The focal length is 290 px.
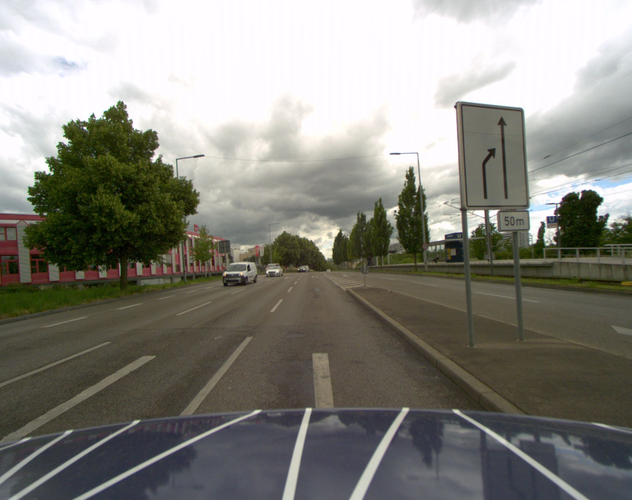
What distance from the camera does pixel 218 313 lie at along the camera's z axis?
380 inches

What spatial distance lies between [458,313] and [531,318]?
1689 millimetres

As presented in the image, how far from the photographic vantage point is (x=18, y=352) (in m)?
5.68

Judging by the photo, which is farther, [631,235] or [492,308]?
[631,235]

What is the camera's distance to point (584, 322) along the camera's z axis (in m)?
6.79

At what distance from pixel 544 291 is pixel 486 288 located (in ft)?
7.37

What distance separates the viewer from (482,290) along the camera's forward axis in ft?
43.4

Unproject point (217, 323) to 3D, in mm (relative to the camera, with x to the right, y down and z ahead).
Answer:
(-2798, 2079, 7958)

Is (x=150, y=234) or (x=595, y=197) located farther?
(x=595, y=197)

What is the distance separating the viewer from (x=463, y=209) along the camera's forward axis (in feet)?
13.9

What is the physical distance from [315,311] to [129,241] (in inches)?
594

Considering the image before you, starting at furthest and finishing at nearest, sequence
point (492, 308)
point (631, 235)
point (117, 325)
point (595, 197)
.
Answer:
point (595, 197), point (631, 235), point (492, 308), point (117, 325)

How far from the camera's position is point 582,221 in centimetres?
4347

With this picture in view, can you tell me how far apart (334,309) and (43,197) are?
1999cm

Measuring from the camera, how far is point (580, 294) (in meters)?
11.0

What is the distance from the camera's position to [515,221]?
4.54 metres

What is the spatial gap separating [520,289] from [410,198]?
17158mm

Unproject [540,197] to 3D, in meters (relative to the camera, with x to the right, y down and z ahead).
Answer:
(3.30, -0.76, 4.35)

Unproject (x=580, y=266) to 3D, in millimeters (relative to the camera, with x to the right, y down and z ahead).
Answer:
(16325, 1058, 18062)

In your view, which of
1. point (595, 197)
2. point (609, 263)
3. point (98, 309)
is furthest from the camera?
point (595, 197)

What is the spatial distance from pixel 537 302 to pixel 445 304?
116 inches

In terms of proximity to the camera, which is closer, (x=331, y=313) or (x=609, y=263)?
(x=331, y=313)

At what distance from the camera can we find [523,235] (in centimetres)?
457
